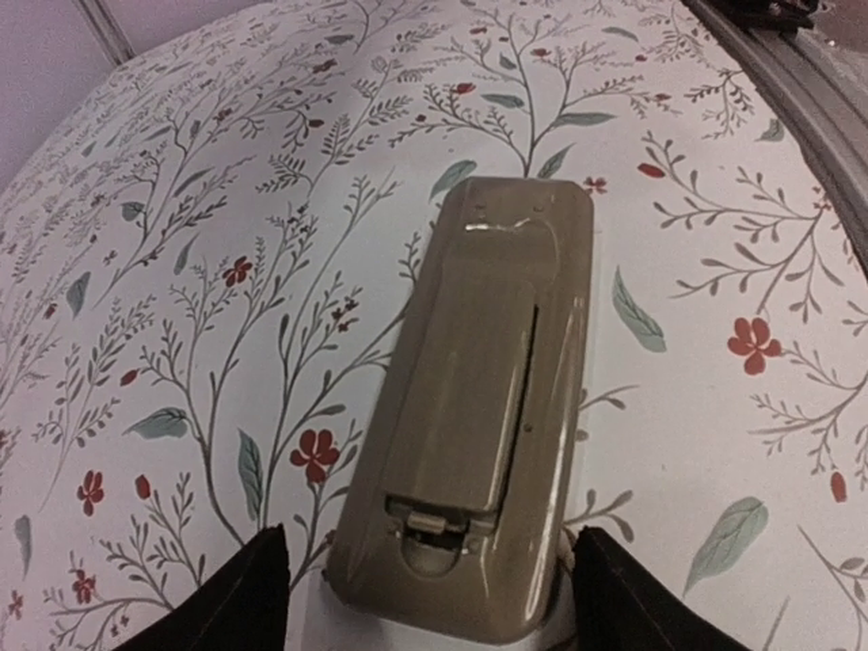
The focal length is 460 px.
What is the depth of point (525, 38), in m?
0.242
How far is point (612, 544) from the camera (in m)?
0.081
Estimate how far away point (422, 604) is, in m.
0.080
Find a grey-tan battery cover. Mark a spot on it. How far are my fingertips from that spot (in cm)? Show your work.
Where the fingertips would meet: pixel (431, 553), depth ≈ 9.4 cm
Grey-tan battery cover: pixel (444, 543), depth ≈ 8.5 cm
Ahead = object depth − fingertip depth = 8.5 − 9.4 = -0.9 cm
Right of the fingertips ≈ 0.2 cm
Down from the fingertips ≈ -0.7 cm
Total distance = √(ahead² + right² + down²) = √((-0.9)² + 0.2² + (-0.7)²) = 1.2 cm
